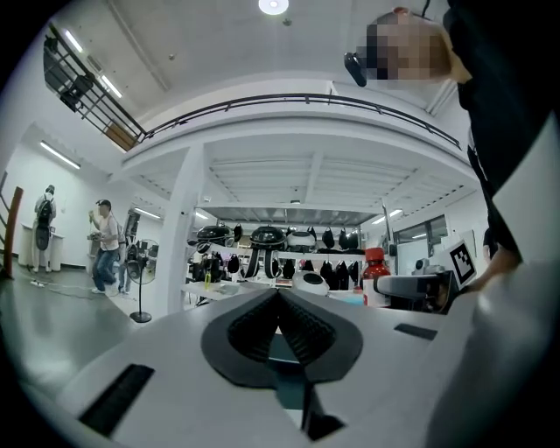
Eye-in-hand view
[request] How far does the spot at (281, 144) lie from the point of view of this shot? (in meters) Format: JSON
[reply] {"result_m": 1.446}
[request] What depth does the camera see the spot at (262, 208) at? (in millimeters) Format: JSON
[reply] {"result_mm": 1216}
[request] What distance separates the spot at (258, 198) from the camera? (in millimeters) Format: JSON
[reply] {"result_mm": 3469}
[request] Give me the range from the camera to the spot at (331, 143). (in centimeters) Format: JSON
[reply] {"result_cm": 131.6}
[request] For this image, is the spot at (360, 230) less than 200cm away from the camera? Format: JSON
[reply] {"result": true}
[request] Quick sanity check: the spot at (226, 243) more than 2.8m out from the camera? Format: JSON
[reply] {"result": false}
